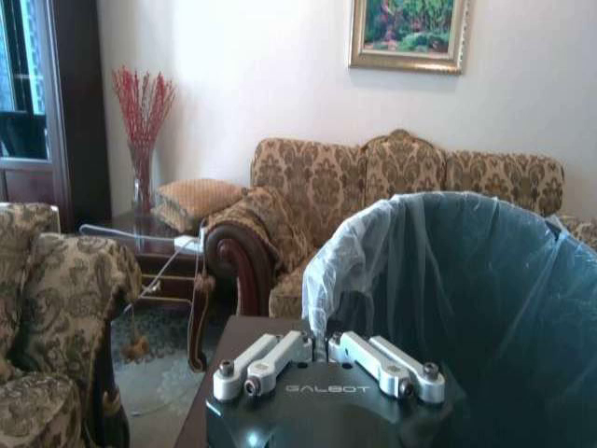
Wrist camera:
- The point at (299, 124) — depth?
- 2.32m
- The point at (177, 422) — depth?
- 1.34m
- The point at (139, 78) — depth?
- 2.29m
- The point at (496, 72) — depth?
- 2.26m
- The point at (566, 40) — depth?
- 2.22m
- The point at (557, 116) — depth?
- 2.29m
